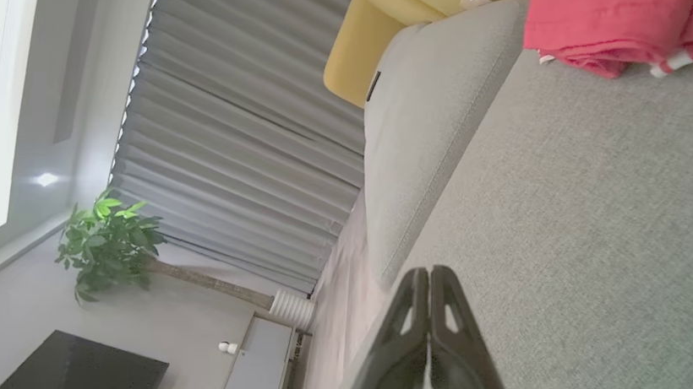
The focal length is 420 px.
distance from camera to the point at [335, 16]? about 366.8 centimetres
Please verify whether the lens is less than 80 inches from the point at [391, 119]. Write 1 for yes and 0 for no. 1
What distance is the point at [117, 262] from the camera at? about 341.3 centimetres
